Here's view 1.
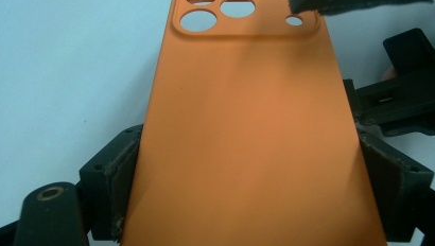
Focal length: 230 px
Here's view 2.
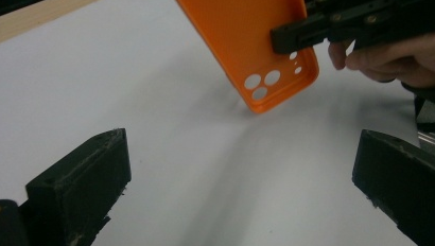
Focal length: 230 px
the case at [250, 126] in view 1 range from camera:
72 mm
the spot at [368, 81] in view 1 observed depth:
189 mm
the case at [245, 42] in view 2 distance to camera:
178 mm
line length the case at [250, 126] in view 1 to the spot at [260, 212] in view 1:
25 mm
